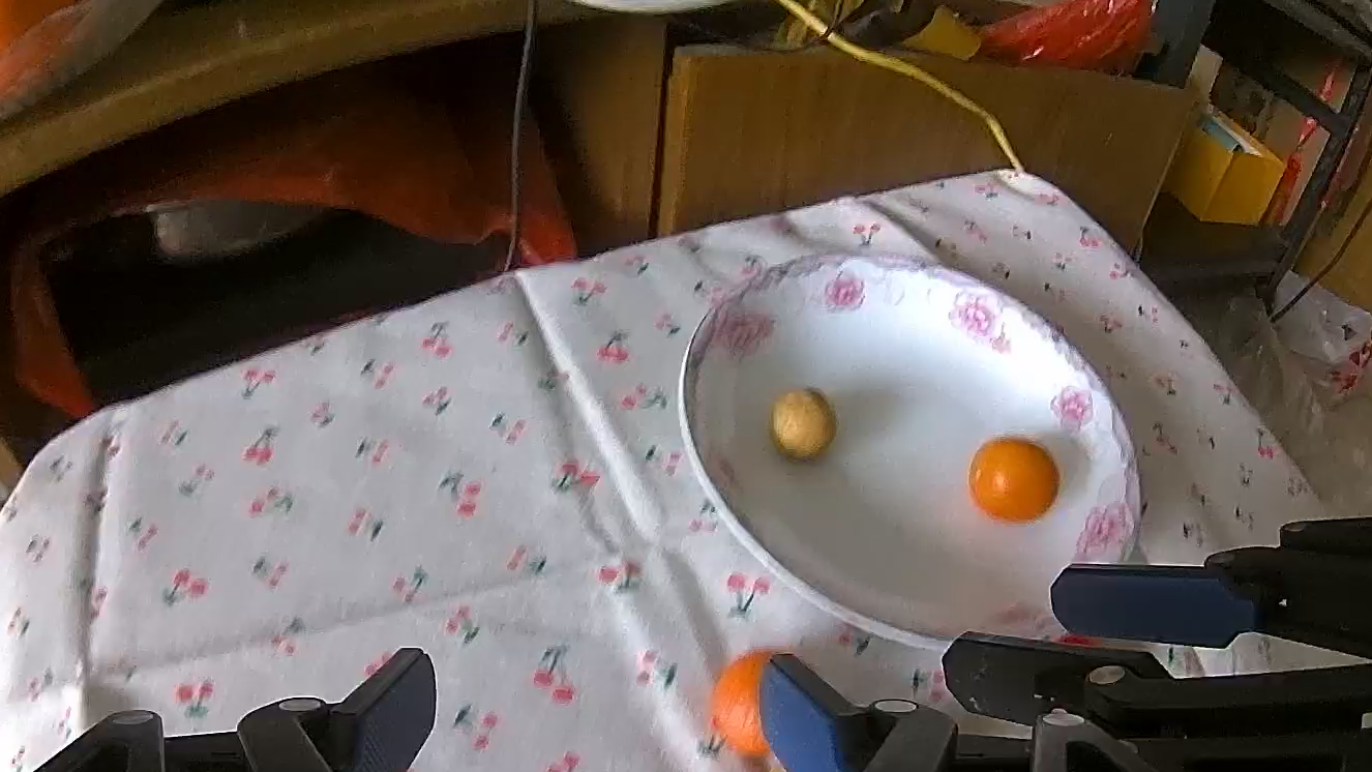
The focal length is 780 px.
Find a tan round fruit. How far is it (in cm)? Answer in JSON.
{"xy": [803, 423], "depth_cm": 26.3}
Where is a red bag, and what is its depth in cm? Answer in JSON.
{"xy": [357, 164], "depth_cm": 37.0}
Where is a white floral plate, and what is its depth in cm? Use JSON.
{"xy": [1100, 535], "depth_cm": 23.7}
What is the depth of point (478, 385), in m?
0.305
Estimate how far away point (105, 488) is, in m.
0.272
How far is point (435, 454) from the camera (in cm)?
28.6
